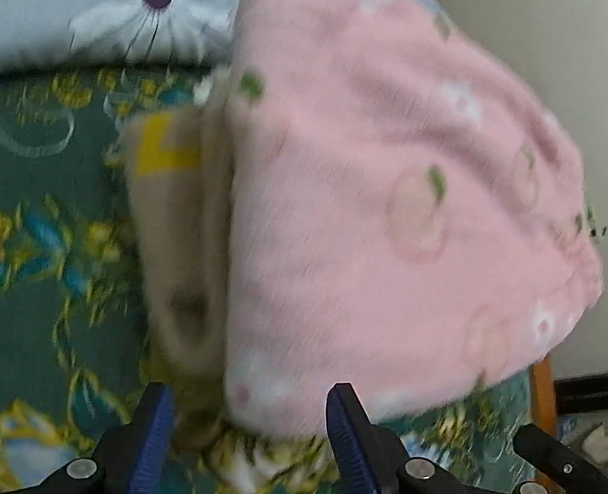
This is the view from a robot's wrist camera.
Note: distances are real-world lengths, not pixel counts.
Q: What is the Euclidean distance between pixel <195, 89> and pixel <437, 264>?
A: ~29.7 centimeters
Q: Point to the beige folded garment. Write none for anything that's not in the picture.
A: <177, 260>
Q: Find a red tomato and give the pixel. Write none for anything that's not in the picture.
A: none
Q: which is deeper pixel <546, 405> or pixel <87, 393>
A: pixel <546, 405>
